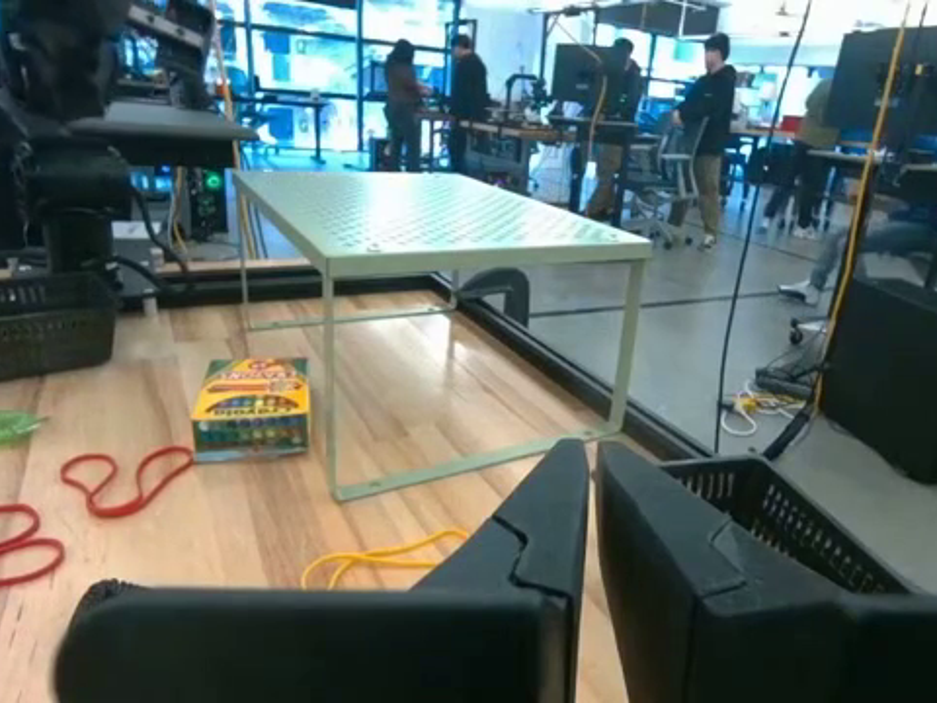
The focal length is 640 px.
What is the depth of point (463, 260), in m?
0.38
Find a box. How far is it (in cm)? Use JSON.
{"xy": [252, 409], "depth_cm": 43.0}
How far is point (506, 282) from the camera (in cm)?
76.3
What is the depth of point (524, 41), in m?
3.91
